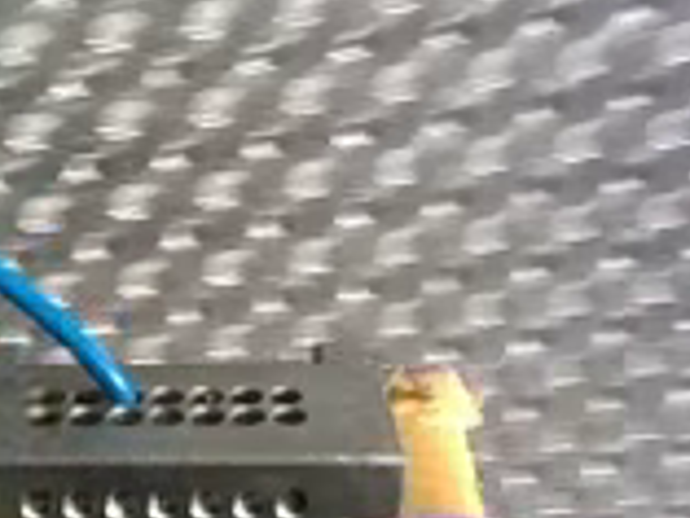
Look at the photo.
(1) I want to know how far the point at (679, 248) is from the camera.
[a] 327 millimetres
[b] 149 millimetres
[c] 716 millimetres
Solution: [a] 327 millimetres
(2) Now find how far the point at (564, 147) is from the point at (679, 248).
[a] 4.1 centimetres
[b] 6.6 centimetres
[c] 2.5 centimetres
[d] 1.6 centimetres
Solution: [a] 4.1 centimetres
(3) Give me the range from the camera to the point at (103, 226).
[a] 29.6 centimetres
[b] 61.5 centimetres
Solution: [a] 29.6 centimetres
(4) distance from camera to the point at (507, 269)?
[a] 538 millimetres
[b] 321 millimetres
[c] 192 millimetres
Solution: [b] 321 millimetres
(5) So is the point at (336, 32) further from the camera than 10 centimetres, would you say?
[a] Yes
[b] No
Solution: [a] Yes
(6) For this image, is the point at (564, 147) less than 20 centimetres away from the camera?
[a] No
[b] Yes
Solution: [a] No
